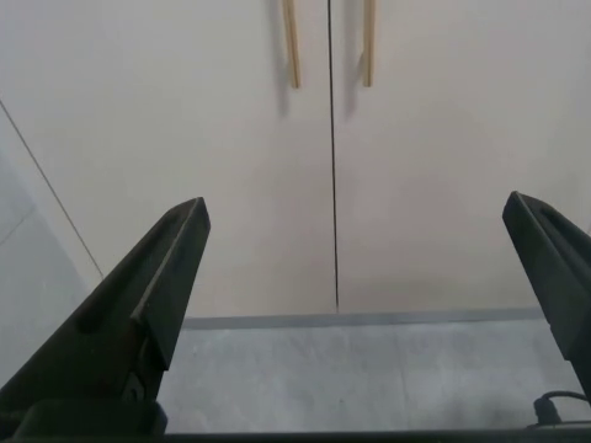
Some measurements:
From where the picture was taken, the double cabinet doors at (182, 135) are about 49.6 cm away.
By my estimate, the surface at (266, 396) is 72.0 cm from the camera.
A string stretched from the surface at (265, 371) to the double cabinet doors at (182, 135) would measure 47.7 cm.
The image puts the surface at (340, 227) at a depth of 58.3 cm.
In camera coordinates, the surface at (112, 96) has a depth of 46.8 cm.
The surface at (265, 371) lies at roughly 75.9 cm from the camera.
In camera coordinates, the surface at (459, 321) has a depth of 80.3 cm.
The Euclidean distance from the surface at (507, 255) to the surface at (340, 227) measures 28.1 cm.
